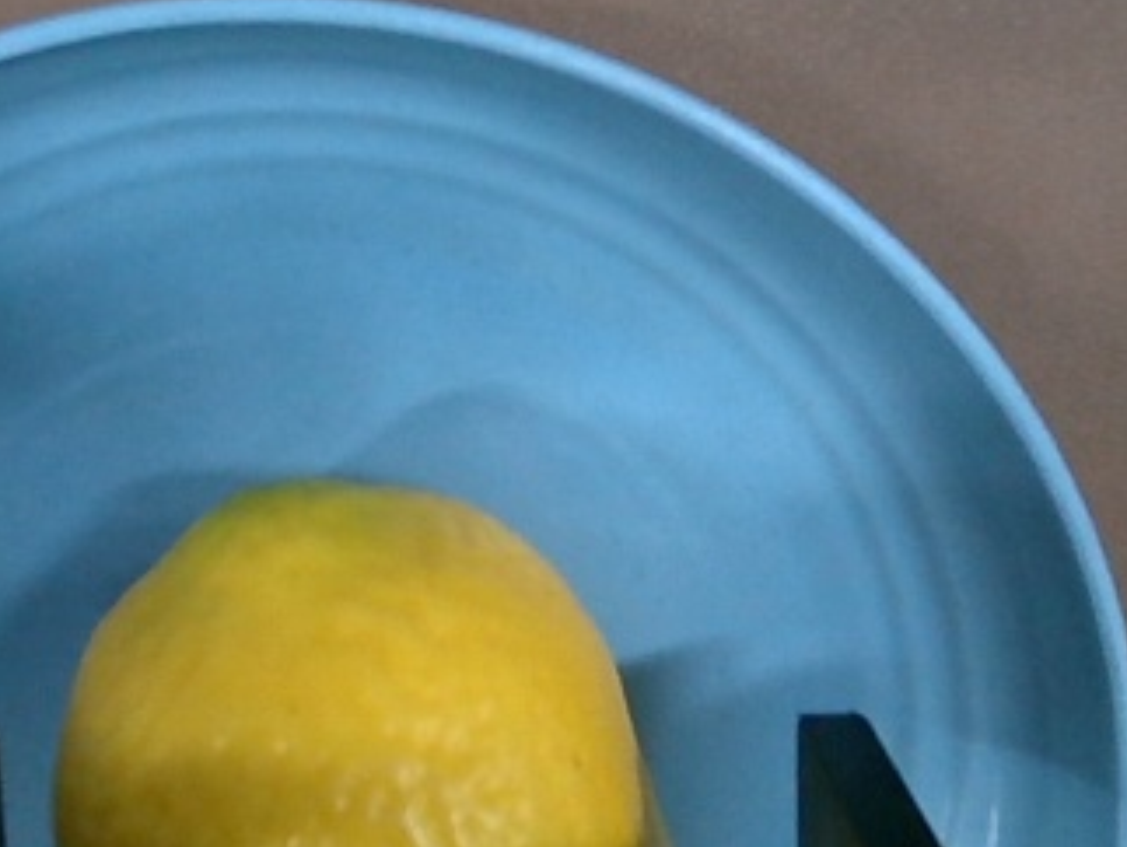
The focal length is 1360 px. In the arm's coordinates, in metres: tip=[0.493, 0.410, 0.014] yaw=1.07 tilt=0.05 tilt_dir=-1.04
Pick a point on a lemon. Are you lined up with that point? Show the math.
Lemon: at (362, 841)
Going straight down, the gripper lands at: (402, 736)
Error right in the picture ≈ 0.000 m
Error up in the picture ≈ 0.013 m, ignoring height (the point only appears below the landing spot because of the viewpoint)
Picture right, in the arm's axes = (cos(yaw), sin(yaw)) = (cos(1.07), sin(1.07)) = (0.480, 0.877)
Picture up, in the arm's axes = (-sin(yaw), cos(yaw)) = (-0.877, 0.480)
Move = error right × picture right + error up × picture up = 0.000 × (0.480, 0.877) + 0.013 × (-0.877, 0.480) = (-0.011, 0.006) m
Target = tip + move = (0.493, 0.410) + (-0.011, 0.006) = (0.482, 0.416) m
Length of the move = √((-0.011)² + 0.006²) = 0.013 m
Lined up (within 0.02 m)? 0.013 < 0.02, so yes
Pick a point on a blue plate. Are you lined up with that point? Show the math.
Blue plate: at (106, 271)
Going straight down, the gripper lands at: (402, 736)
Error right in the picture ≈ -0.033 m
Error up in the picture ≈ 0.057 m
Picture right, in the arm's axes = (cos(yaw), sin(yaw)) = (cos(1.07), sin(1.07)) = (0.480, 0.877)
Picture up, in the arm's axes = (-sin(yaw), cos(yaw)) = (-0.877, 0.480)
Move = error right × picture right + error up × picture up = -0.033 × (0.480, 0.877) + 0.057 × (-0.877, 0.480) = (-0.066, -0.002) m
Target = tip + move = (0.493, 0.410) + (-0.066, -0.002) = (0.427, 0.408) m
Length of the move = √((-0.066)² + (-0.002)²) = 0.066 m
Lined up (within 0.02 m)? 0.066 ≥ 0.02, so no
